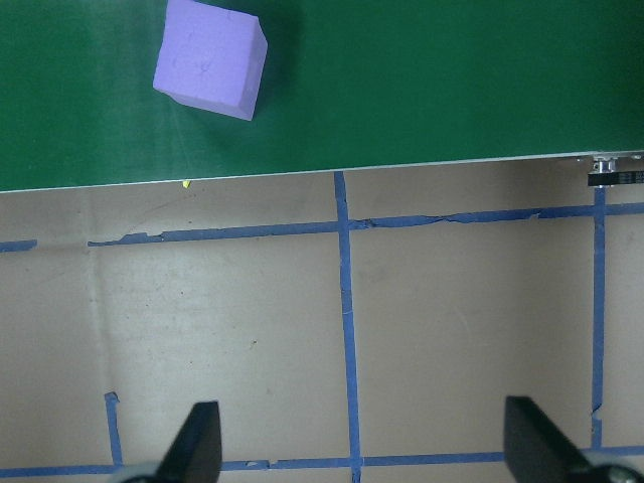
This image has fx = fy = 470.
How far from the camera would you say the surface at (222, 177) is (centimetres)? Approximately 37.0 centimetres
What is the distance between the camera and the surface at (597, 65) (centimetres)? Approximately 35.3 centimetres
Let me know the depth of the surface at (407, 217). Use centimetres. Approximately 44.4 centimetres
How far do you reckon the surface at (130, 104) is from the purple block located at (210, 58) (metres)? Approximately 0.090 metres
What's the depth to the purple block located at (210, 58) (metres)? Approximately 0.320 metres
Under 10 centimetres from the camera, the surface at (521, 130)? No
